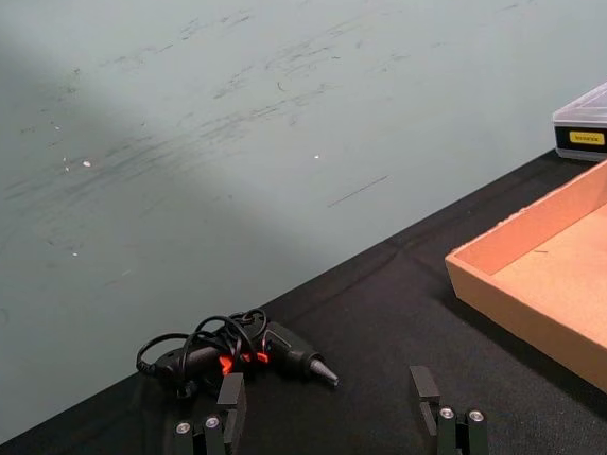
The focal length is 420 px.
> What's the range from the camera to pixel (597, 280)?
29.4 centimetres or so.
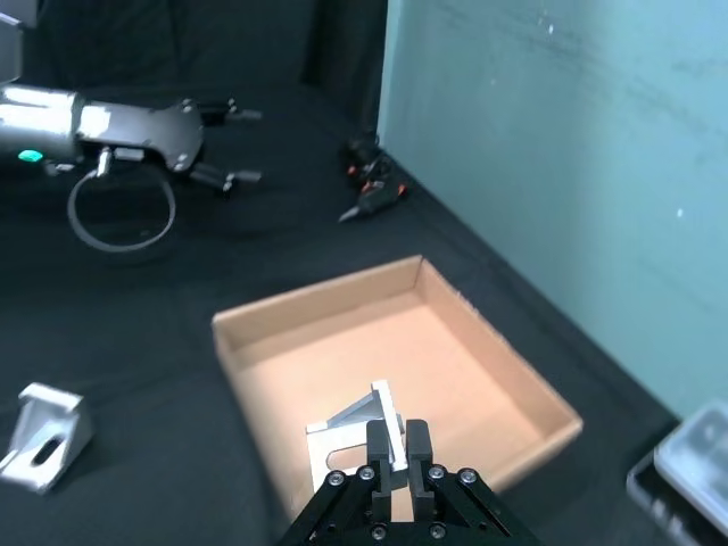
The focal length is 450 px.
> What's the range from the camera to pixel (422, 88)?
100.2 centimetres or so.
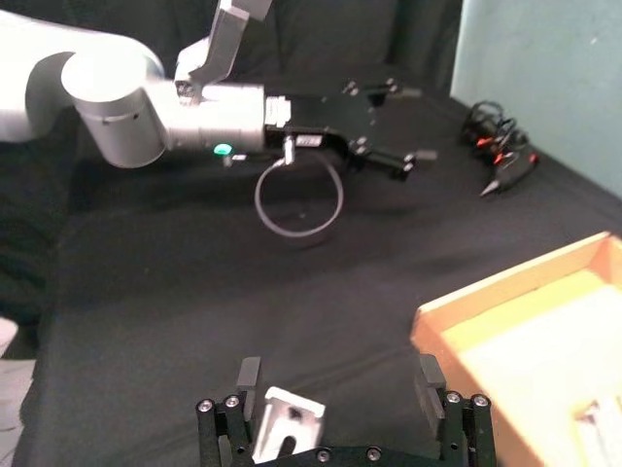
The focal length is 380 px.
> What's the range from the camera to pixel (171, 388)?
27.2 centimetres or so.
